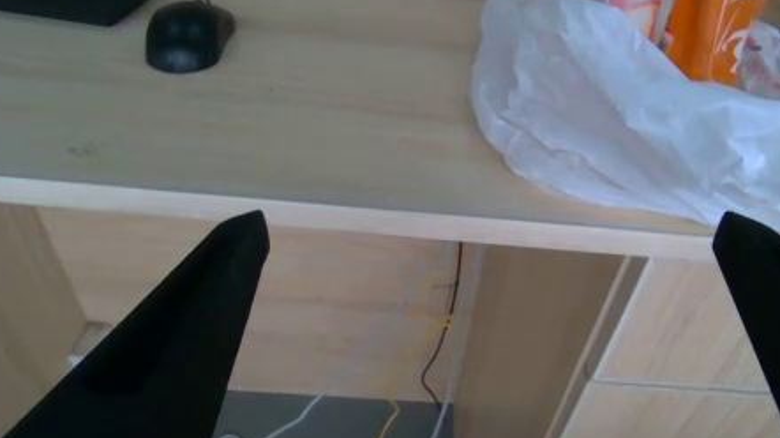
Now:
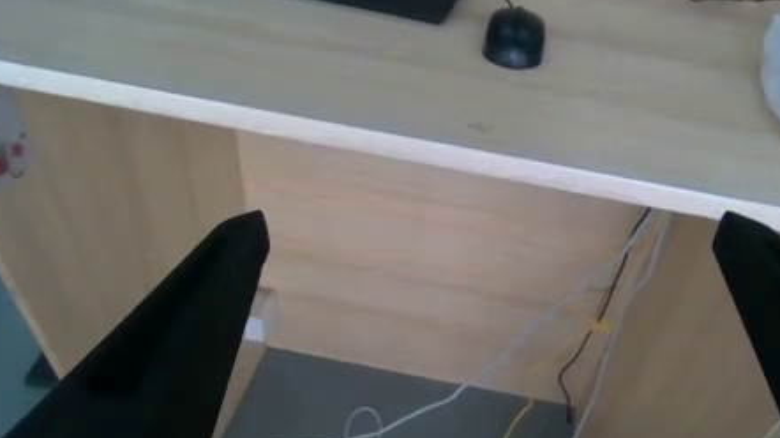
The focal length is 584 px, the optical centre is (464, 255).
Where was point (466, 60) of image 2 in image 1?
[122, 67]
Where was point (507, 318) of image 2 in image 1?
[359, 325]
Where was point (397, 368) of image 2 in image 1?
[261, 387]
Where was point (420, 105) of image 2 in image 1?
[20, 128]
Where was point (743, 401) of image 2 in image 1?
[532, 402]
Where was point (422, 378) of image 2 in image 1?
[289, 395]
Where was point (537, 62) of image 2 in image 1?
[211, 63]
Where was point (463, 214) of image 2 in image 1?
hidden
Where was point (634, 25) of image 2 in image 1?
[361, 11]
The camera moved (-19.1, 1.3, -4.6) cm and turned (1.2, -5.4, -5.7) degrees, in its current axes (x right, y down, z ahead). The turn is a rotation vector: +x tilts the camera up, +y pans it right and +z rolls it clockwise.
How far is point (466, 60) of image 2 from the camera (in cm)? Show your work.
Same point in image 1: (122, 67)
Lens distortion: too large to triangulate
Estimated depth ≈ 47.0 cm
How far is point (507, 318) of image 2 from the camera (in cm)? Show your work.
Same point in image 1: (359, 325)
Lens distortion: small
With the camera's turn undone = (359, 325) rotated by (-1.2, 5.4, 5.7) degrees = (408, 328)
Shift in x = 408 - 507 = -99 px
Pixels from centre = 408 - 464 = -56 px
Depth = (focal length · move right - pixels from centre · move ahead) / shift = (584 · (-19.1) - (-56) · (-4.6)) / (-99) = (-11154.4 - 257.6) / (-99) = -11412 / (-99) = 115.3 cm
